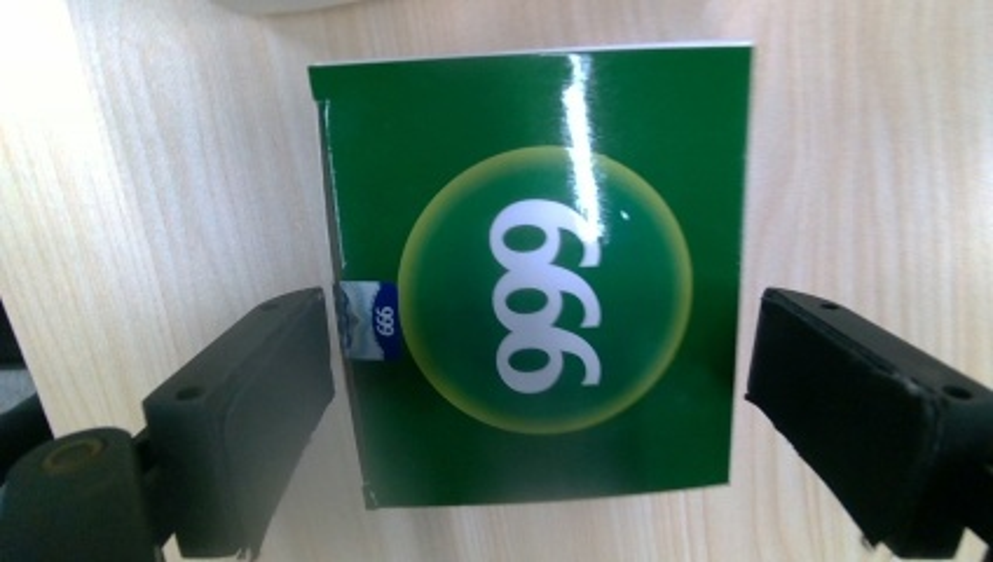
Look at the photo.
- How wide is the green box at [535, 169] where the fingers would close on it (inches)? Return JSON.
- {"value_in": 2.8}
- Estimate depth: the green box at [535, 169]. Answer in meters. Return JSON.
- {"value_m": 0.086}
